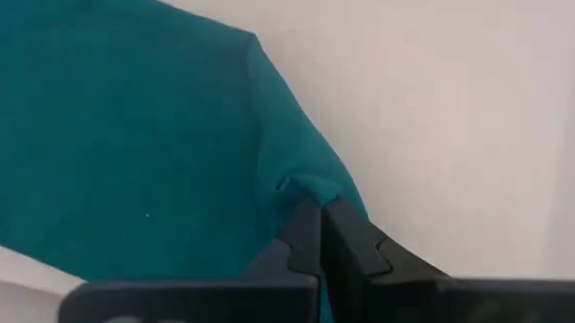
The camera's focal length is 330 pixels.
Q1. the depth at the napkin at column 114, row 133?
A1. 14.9 cm.

Q2. Estimate, in the real 3D scene, the distance from the spot at column 218, row 22 to the napkin at column 114, row 133.
A2. Approximately 6.9 cm.

Q3. Is the spot at column 455, row 44 out past 30 cm from the camera? (yes/no)
A3. no

Q4. Distance between the spot at column 508, row 189 and the spot at column 225, row 141 please
A4. It comes to 12.7 cm.

Q5. Find the depth of the spot at column 218, row 22.
A5. I'd estimate 14.7 cm.

Q6. In this picture, how far from the camera is the spot at column 225, row 275?
A6. Somewhere near 14.7 cm.

Q7. Depth of the spot at column 508, row 189 from the viewer?
A7. Approximately 14.4 cm.

